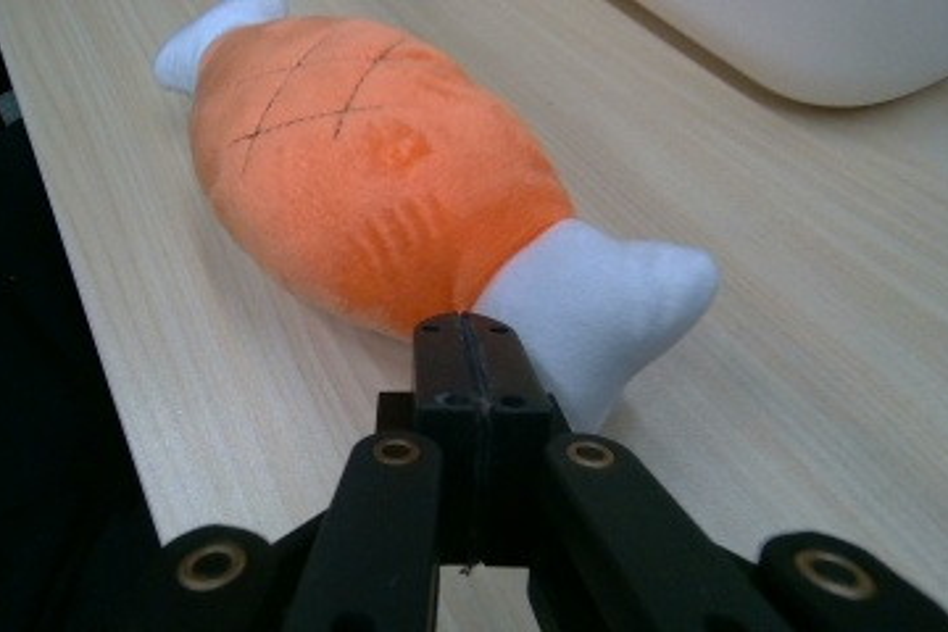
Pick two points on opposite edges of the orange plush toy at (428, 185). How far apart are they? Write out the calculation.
Physical span ≈ 6.1 cm
Edge pixels: (332, 312), (495, 98)
Span in pixels = √((495 − 332)² + (312 − 98)²) = 269 px
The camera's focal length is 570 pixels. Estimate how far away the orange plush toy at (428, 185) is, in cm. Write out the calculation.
Depth = focal length × physical span ÷ span in pixels = 570 × 6.1 ÷ 269 = 12.9 cm
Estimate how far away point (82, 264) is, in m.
0.182
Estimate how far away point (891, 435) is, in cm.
12.7
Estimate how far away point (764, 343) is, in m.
0.141
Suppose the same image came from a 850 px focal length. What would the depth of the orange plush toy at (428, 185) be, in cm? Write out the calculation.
Depth = focal length × physical span ÷ span in pixels = 850 × 6.1 ÷ 269 = 19.3 cm
